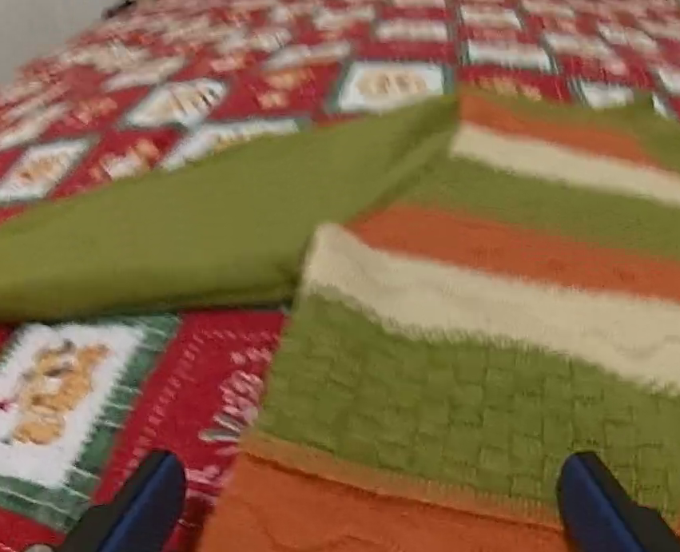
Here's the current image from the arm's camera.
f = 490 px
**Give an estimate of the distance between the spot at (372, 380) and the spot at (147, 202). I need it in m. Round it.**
0.17 m

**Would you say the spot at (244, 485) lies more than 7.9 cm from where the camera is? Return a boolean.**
true

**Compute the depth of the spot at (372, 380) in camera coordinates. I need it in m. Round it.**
0.13 m

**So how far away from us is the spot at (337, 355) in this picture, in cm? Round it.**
13 cm

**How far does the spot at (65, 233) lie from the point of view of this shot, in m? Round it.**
0.24 m

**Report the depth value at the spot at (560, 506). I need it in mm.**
99 mm

